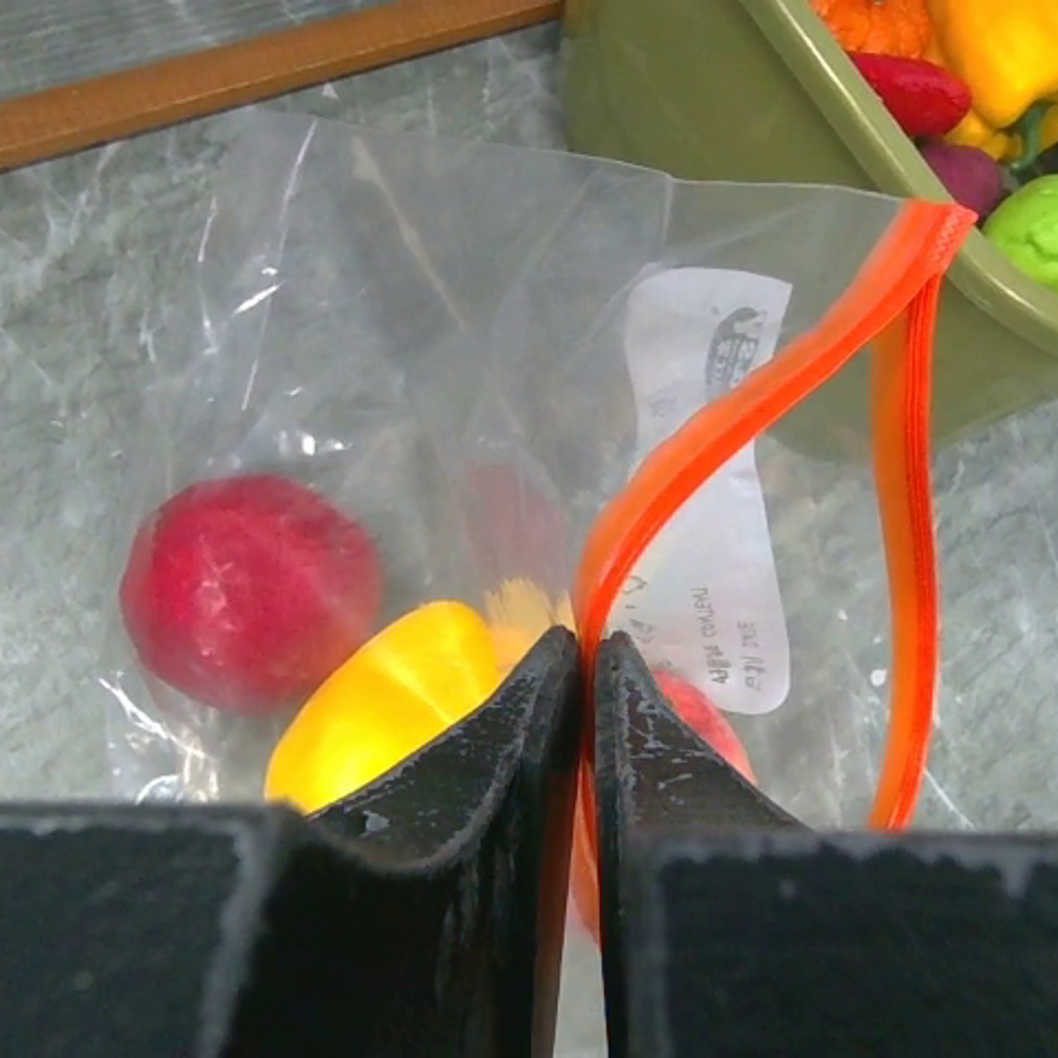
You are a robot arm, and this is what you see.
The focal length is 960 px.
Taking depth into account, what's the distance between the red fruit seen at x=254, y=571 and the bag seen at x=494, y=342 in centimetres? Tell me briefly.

It comes to 14.3 cm.

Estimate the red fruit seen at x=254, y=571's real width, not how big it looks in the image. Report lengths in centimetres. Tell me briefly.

Approximately 7.4 cm.

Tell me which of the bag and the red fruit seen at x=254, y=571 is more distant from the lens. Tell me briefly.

That would be the bag.

